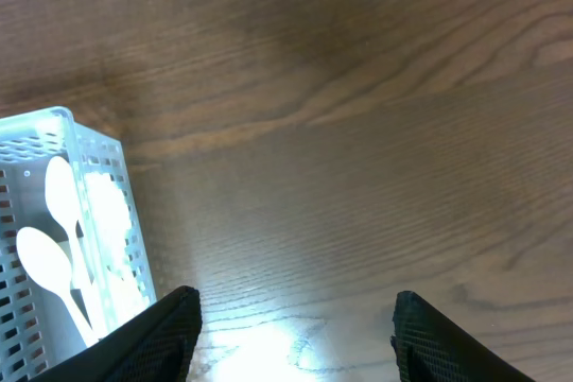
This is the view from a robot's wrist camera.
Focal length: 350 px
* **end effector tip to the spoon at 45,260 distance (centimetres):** 29.9
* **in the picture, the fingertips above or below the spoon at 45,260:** below
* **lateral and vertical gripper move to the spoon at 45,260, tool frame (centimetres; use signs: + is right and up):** (-21.9, -10.9)
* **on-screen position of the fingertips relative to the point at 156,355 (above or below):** above
